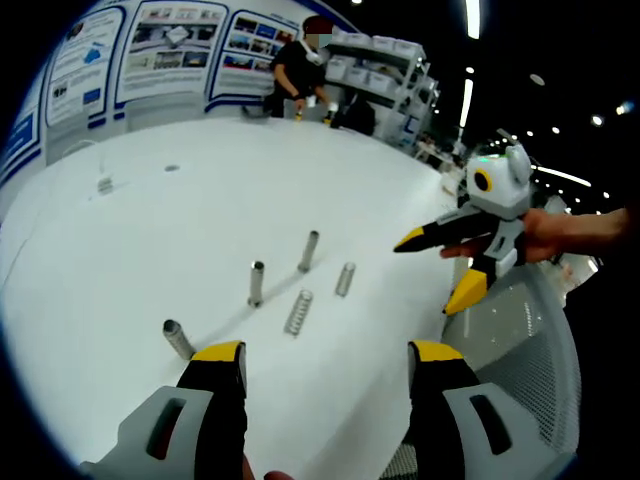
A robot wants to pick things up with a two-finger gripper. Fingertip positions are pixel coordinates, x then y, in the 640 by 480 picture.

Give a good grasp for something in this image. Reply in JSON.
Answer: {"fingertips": [[334, 271], [357, 284]]}

